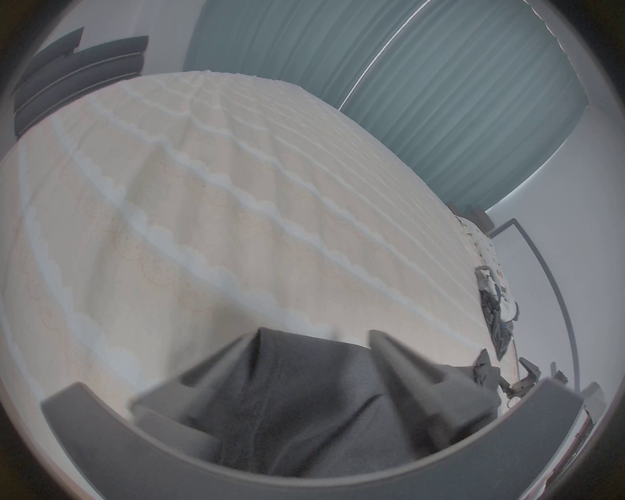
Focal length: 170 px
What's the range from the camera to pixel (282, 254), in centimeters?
Pixel (282, 254) sits about 13.9 cm away.
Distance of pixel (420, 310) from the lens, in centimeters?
Roughly 20.2 cm.
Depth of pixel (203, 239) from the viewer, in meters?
That's 0.111 m.
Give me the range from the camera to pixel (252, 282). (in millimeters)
The depth is 115 mm.
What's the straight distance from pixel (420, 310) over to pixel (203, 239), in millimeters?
Looks like 264 mm.
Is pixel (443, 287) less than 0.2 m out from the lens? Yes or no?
No
